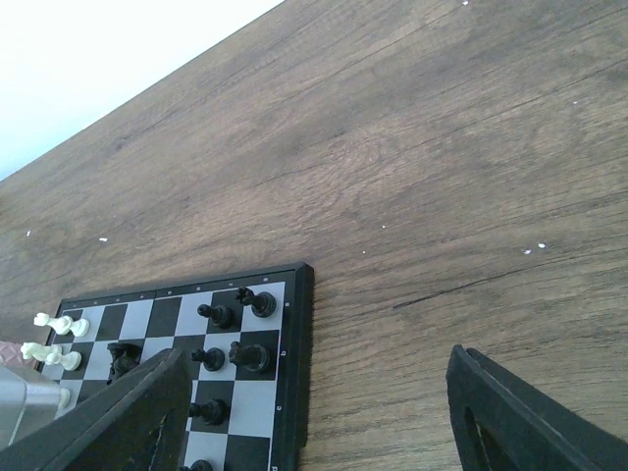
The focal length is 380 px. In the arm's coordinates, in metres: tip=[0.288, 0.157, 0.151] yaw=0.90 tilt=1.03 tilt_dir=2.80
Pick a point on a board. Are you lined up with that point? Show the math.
Board: at (262, 436)
Where the gripper would land if lowered vertically: (443, 414)
Error right in the image ≈ -0.102 m
Error up in the image ≈ -0.010 m
Image right, in the arm's axes = (cos(yaw), sin(yaw)) = (cos(0.90), sin(0.90)) = (0.622, 0.783)
Image up, in the arm's axes = (-sin(yaw), cos(yaw)) = (-0.783, 0.622)
Move = error right · image right + error up · image up = -0.102 · (0.622, 0.783) + (-0.010) · (-0.783, 0.622) = (-0.056, -0.086) m
New position = tip + move = (0.288, 0.157) + (-0.056, -0.086) = (0.232, 0.071) m
Distance to move = √((-0.056)² + (-0.086)²) = 0.103 m
Lined up (within 0.02 m)? 0.103 ≥ 0.02, so no
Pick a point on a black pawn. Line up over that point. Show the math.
Black pawn: at (262, 303)
Where the gripper would land if lowered vertically: (443, 414)
Error right in the image ≈ -0.100 m
Error up in the image ≈ 0.068 m
Image right, in the arm's axes = (cos(yaw), sin(yaw)) = (cos(0.90), sin(0.90)) = (0.622, 0.783)
Image up, in the arm's axes = (-sin(yaw), cos(yaw)) = (-0.783, 0.622)
Move = error right · image right + error up · image up = -0.100 · (0.622, 0.783) + 0.068 · (-0.783, 0.622) = (-0.115, -0.036) m
New position = tip + move = (0.288, 0.157) + (-0.115, -0.036) = (0.173, 0.121) m
Distance to move = √((-0.115)² + (-0.036)²) = 0.121 m
Lined up already (within 0.02 m)? 0.121 ≥ 0.02, so no
